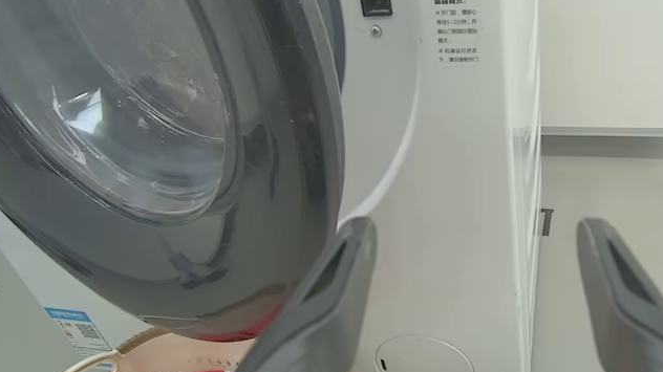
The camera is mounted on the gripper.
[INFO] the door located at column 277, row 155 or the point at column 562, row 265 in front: door located at column 277, row 155
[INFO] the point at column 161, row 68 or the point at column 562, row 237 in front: point at column 161, row 68
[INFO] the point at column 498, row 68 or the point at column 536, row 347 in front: point at column 498, row 68
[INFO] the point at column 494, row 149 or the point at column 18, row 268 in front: point at column 494, row 149
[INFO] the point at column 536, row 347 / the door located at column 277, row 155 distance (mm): 502
